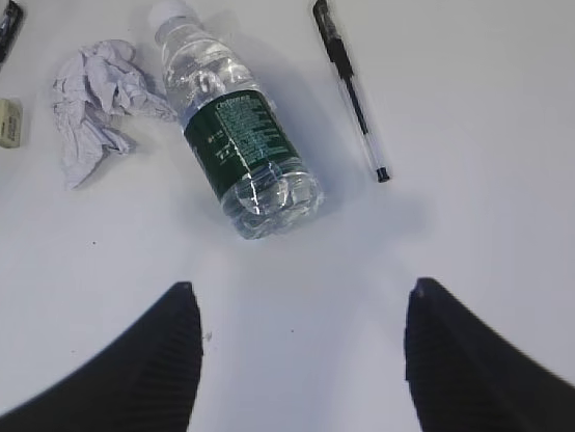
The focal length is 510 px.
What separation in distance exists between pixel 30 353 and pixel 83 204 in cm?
10.8

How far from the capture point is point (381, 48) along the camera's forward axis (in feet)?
1.22

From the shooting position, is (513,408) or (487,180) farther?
(487,180)

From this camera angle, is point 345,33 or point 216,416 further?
point 345,33

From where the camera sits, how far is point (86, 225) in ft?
1.23

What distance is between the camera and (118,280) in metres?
0.36

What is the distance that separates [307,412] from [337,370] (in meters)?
0.03

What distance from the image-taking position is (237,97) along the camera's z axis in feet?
1.05

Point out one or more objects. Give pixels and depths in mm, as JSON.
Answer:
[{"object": "bottle", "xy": [235, 126], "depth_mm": 313}, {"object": "eraser", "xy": [3, 120], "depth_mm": 378}, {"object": "waste paper", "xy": [96, 109], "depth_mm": 368}]

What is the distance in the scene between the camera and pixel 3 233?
383 mm

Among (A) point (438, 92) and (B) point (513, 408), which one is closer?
(B) point (513, 408)

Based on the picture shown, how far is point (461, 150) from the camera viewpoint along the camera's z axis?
1.151 ft

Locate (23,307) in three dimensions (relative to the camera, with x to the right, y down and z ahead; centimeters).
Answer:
(-18.5, 6.4, 37.1)

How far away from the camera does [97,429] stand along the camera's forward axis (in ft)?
0.22

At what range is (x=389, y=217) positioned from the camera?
0.35 m

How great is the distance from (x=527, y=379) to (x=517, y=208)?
288mm

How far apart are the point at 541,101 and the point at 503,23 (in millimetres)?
65

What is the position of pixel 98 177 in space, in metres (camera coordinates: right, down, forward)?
(-0.140, -0.029, 0.382)
